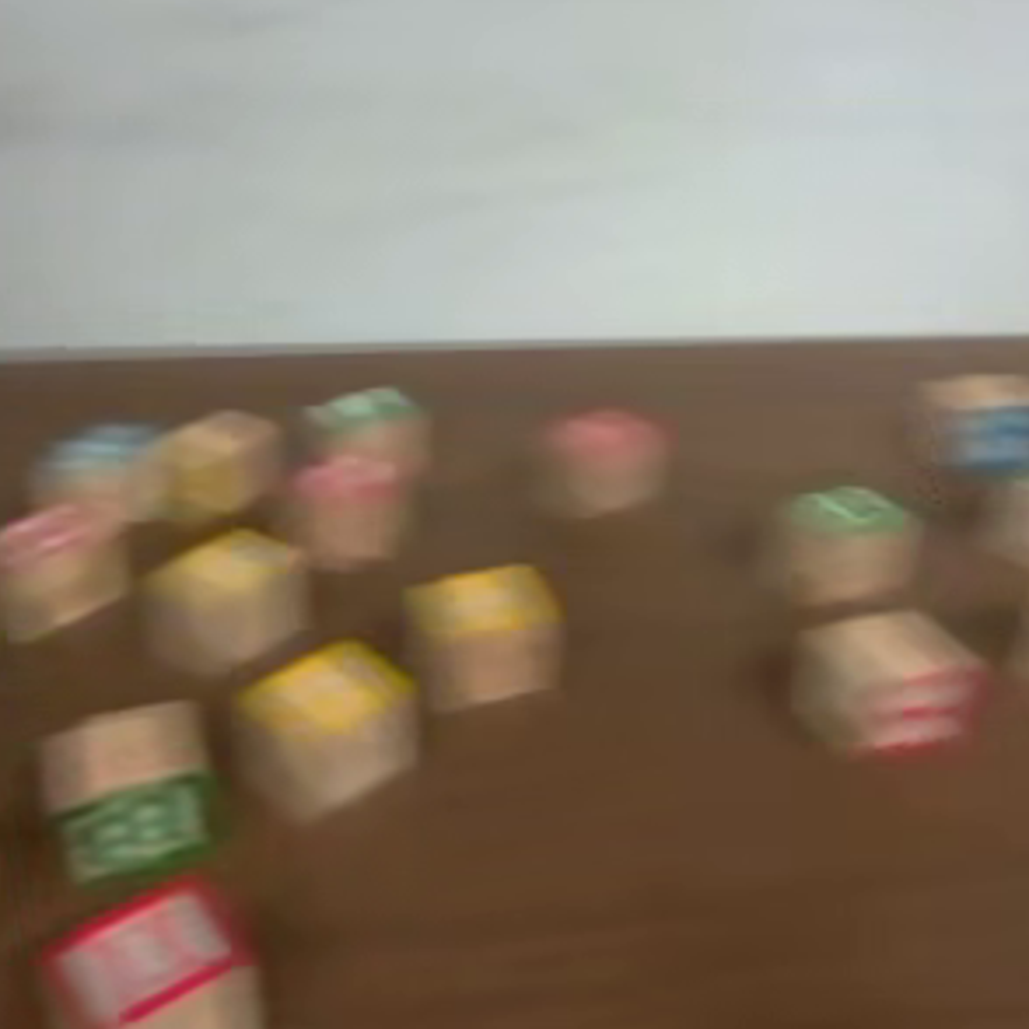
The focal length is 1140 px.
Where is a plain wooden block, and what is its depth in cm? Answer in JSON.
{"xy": [54, 565], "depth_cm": 39.7}
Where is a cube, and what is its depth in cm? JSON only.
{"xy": [481, 614], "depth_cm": 36.7}
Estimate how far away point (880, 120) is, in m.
0.591
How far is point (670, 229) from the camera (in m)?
0.614
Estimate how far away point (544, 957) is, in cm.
28.9
